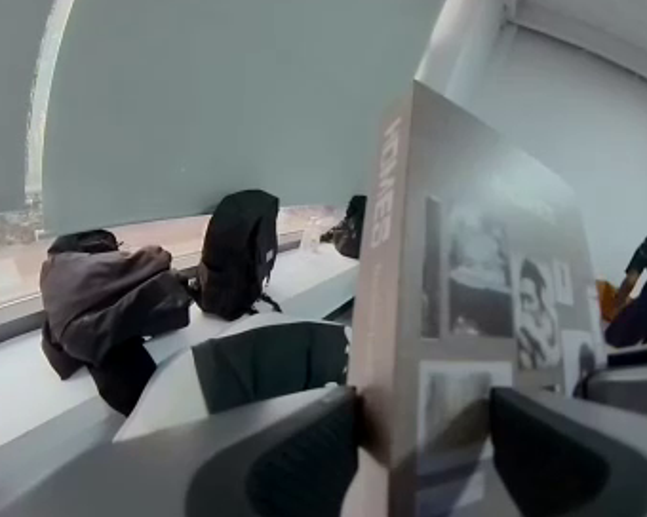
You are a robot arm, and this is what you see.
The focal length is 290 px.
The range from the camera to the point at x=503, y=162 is 11.2 cm.
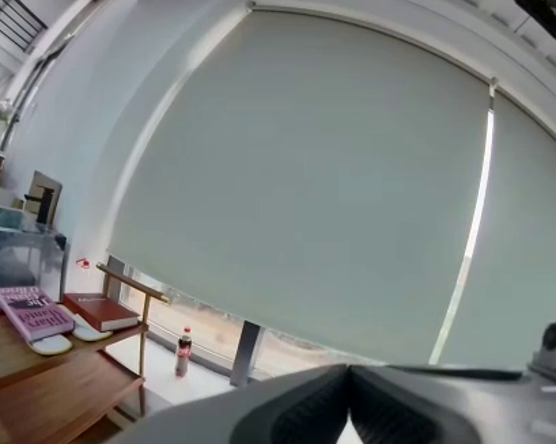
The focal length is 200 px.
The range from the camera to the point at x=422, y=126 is 83.3 cm.
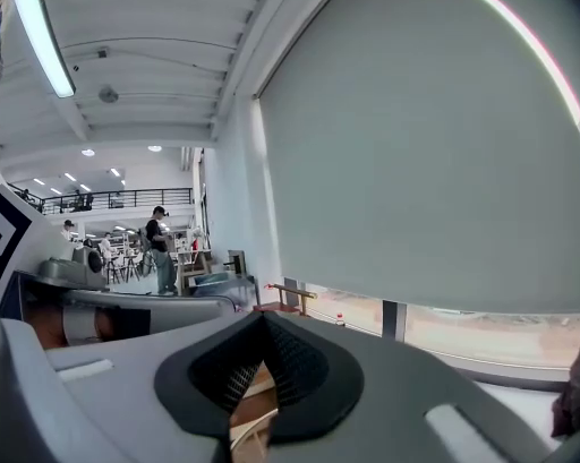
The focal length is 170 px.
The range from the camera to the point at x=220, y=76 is 145.8 cm.
